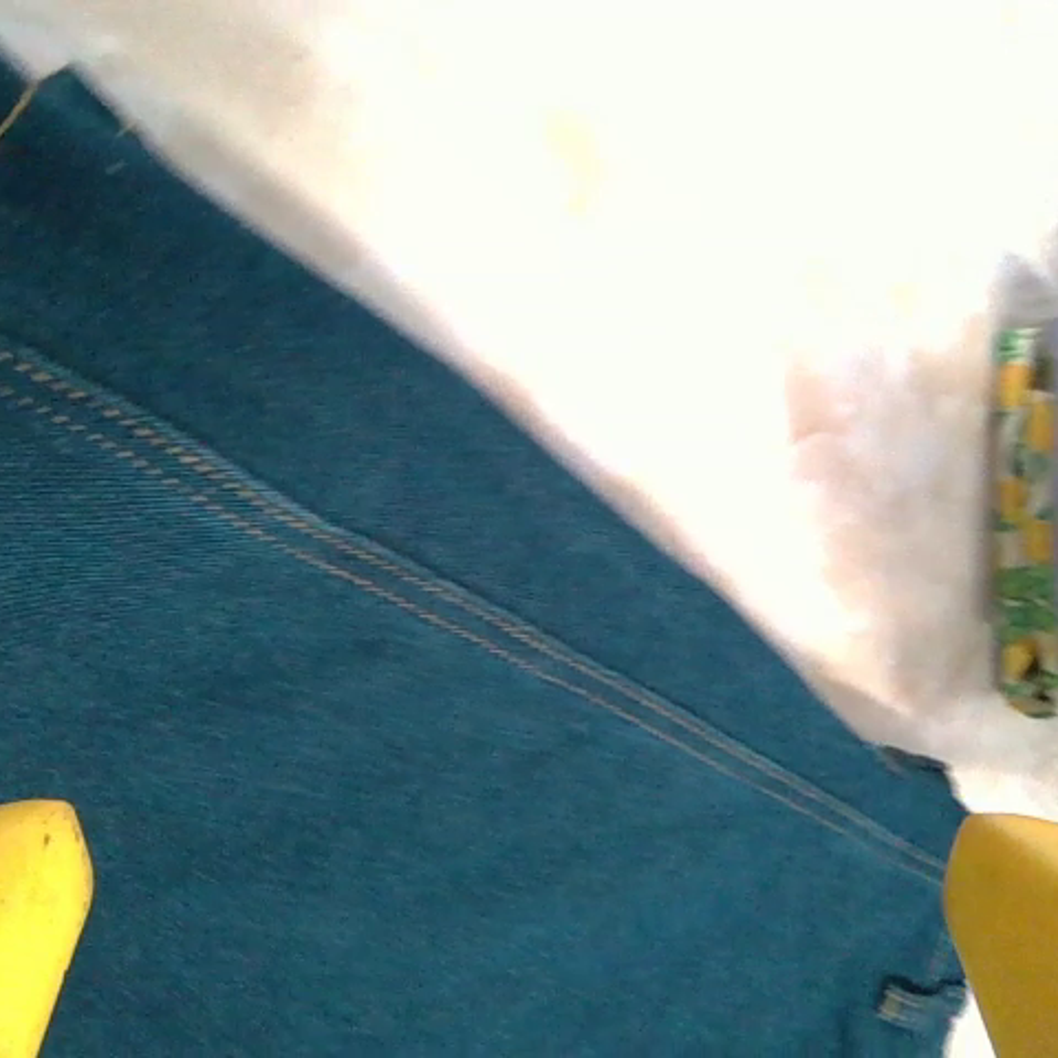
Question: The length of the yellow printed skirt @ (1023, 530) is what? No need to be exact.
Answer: It comes to about 186 mm.

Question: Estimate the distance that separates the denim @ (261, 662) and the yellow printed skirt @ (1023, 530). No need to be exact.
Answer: Estimated: 366 mm.

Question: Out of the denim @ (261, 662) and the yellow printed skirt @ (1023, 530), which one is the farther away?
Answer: It's the yellow printed skirt.

